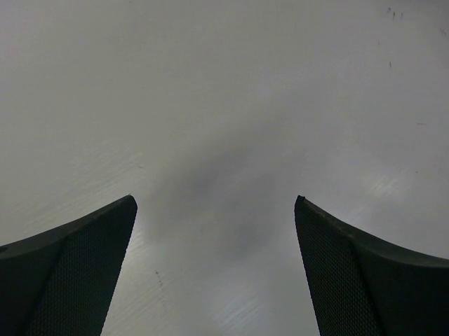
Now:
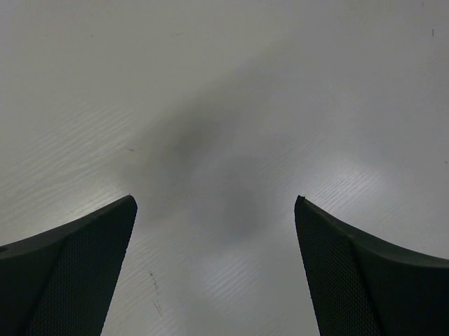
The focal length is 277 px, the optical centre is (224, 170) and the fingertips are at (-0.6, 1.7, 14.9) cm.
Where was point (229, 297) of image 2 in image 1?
[230, 298]
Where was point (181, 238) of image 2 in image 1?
[185, 247]
